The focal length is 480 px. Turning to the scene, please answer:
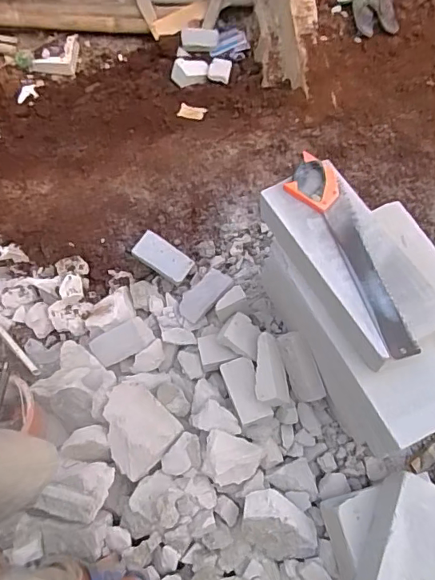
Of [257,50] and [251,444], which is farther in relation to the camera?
[257,50]

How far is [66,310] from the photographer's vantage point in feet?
5.886

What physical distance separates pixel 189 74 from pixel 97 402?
5.459ft

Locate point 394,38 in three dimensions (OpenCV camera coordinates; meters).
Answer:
(0.766, -1.078, 2.122)

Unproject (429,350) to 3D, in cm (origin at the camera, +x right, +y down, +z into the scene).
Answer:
(47.0, 13.5, 103.1)

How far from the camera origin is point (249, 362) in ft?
4.522

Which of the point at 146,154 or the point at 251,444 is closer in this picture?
the point at 251,444

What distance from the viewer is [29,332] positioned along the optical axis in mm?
1893

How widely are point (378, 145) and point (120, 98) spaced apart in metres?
1.163

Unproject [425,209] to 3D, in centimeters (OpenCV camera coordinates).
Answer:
(74.8, -28.7, 170.8)

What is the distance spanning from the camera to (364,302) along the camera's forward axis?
1029 millimetres

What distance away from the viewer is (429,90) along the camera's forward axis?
1.986m

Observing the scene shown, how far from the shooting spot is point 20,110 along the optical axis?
8.294 feet

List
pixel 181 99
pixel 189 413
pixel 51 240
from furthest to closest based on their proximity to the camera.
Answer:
pixel 181 99 > pixel 51 240 > pixel 189 413

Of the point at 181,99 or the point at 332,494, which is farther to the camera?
the point at 181,99

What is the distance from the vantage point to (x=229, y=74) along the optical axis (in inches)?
90.00

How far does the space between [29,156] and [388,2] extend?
5.653 feet

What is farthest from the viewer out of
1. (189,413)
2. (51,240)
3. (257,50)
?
(257,50)

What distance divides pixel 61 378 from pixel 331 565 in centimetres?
100.1

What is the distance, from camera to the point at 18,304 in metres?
1.936

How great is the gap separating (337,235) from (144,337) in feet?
2.462

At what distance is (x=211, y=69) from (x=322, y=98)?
0.662 m

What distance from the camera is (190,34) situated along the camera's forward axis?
266.6cm
